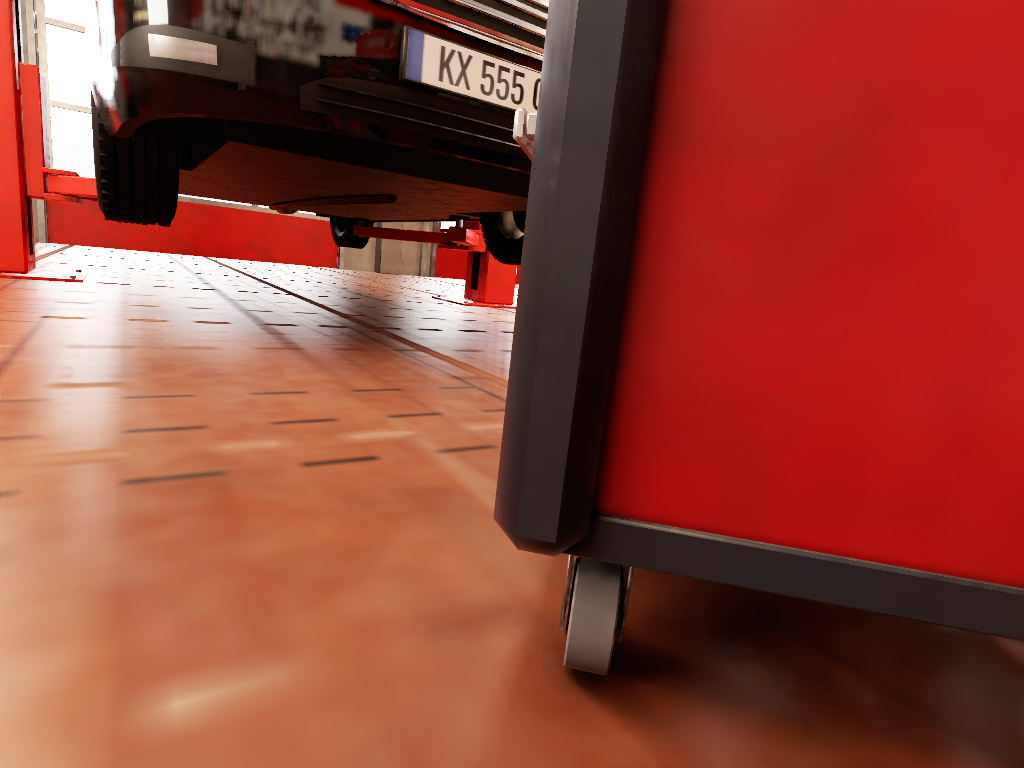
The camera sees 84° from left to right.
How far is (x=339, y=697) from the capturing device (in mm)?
383

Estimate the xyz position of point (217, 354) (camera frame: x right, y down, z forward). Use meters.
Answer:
(-0.734, -0.074, 1.430)

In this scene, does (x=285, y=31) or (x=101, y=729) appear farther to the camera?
(x=285, y=31)

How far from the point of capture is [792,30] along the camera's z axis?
0.964ft

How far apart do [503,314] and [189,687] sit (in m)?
3.190

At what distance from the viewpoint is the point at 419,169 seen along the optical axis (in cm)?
180.9

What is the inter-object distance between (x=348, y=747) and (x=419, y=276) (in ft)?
27.543

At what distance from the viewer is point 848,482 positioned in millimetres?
328

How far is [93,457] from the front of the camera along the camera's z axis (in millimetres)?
727

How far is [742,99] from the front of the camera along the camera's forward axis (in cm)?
30.4

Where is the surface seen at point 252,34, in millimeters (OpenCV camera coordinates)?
(-587, -791, 1298)

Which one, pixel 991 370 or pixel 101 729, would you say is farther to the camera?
pixel 101 729

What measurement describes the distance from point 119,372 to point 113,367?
5.1 cm

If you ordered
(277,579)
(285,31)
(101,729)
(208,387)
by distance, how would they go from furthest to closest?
1. (285,31)
2. (208,387)
3. (277,579)
4. (101,729)

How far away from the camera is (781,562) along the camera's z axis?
1.111 feet

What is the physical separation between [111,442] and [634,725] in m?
0.759

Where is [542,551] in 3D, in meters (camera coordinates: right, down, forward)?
(0.019, 0.104, 0.357)

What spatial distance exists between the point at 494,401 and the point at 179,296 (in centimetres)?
202.1

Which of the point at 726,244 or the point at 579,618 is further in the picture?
the point at 579,618

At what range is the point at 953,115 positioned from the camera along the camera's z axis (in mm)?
287

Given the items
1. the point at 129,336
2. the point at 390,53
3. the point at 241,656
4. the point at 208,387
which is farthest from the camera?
the point at 129,336

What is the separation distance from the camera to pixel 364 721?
0.365 meters

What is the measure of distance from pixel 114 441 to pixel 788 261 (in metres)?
0.856
